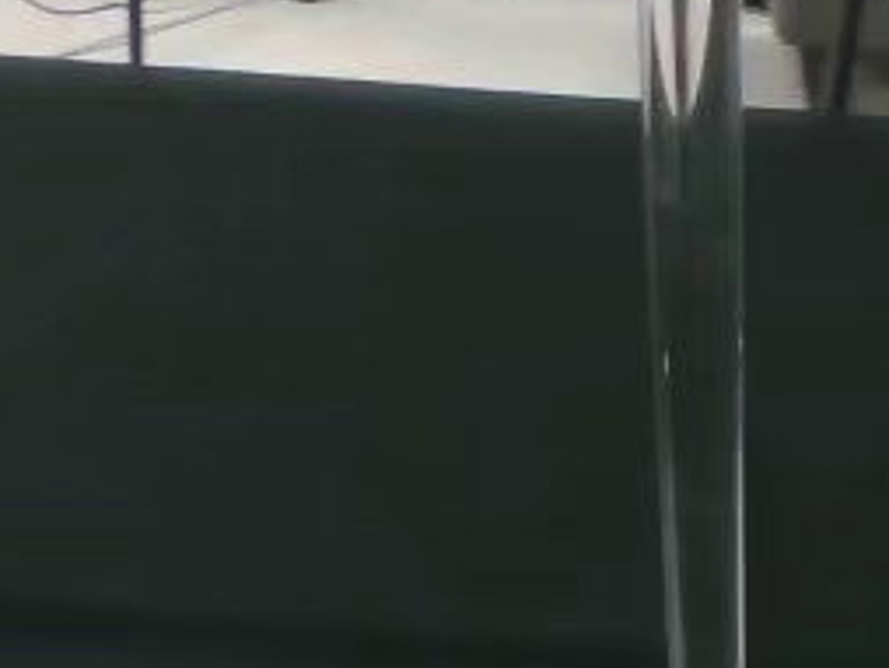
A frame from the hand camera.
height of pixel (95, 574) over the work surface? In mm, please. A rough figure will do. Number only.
0
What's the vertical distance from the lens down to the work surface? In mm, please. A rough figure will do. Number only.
406
